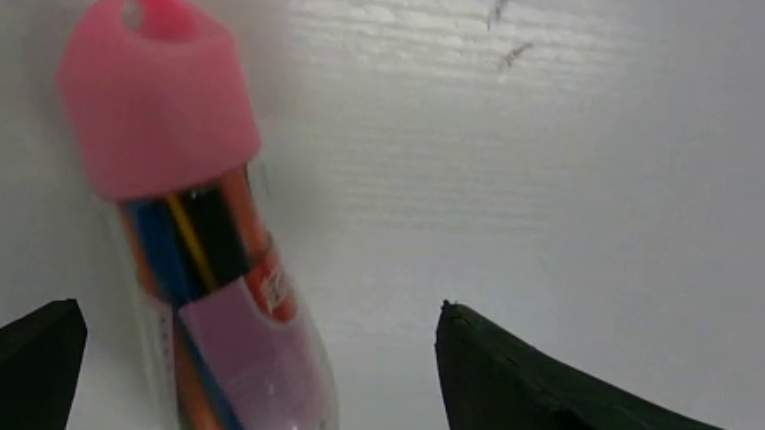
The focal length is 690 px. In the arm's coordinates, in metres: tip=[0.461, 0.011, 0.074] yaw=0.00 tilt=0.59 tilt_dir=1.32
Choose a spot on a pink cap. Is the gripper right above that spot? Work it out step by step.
Pink cap: at (151, 83)
Spot straight below the gripper: (247, 296)
Error right in the image ≈ -0.019 m
Error up in the image ≈ 0.050 m
Image right, in the arm's axes = (cos(yaw), sin(yaw)) = (cos(0.00), sin(0.00)) = (1.000, 0.000)
Image up, in the arm's axes = (-sin(yaw), cos(yaw)) = (0.000, 1.000)
Move = error right × image right + error up × image up = -0.019 × (1.000, 0.000) + 0.050 × (0.000, 1.000) = (-0.019, 0.050) m
New position = tip + move = (0.461, 0.011) + (-0.019, 0.050) = (0.442, 0.061) m
Distance to move = √((-0.019)² + 0.050²) = 0.053 m
Lined up (within 0.02 m)? 0.053 ≥ 0.02, so no
